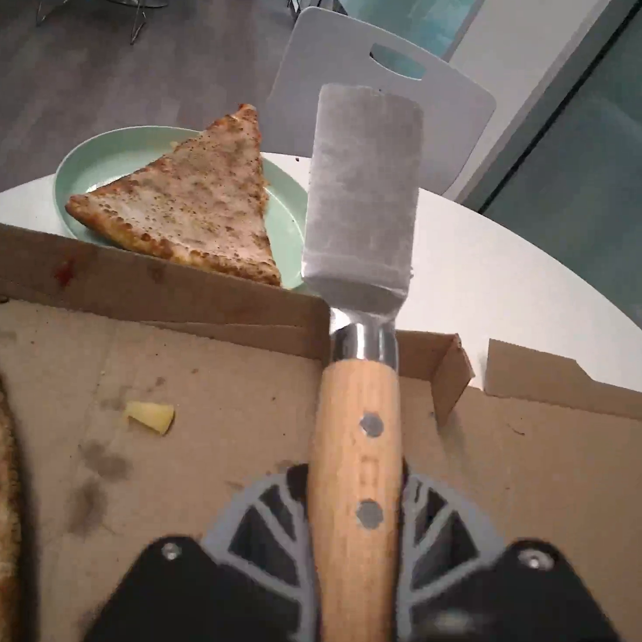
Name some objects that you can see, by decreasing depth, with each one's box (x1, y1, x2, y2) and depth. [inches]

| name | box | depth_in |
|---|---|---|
| white chair | [260, 7, 495, 194] | 29.1 |
| pizza slice | [66, 104, 280, 285] | 11.2 |
| light green plate | [53, 126, 307, 288] | 10.9 |

